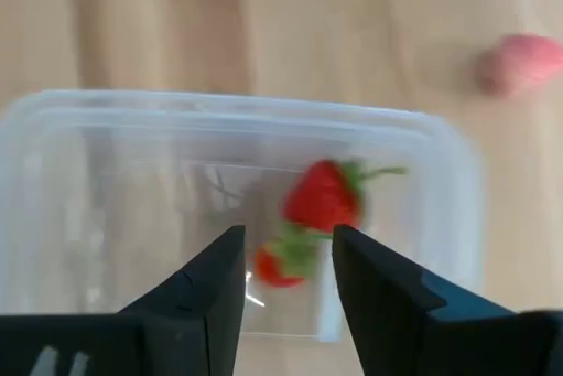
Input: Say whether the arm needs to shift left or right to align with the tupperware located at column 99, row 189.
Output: left
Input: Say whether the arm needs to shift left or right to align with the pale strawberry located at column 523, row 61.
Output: right
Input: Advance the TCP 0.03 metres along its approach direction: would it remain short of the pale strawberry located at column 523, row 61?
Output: yes
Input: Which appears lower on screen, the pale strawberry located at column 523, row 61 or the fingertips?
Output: the fingertips
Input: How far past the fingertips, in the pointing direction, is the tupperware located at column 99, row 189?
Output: approximately 63 millimetres
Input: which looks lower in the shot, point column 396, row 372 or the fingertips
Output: point column 396, row 372
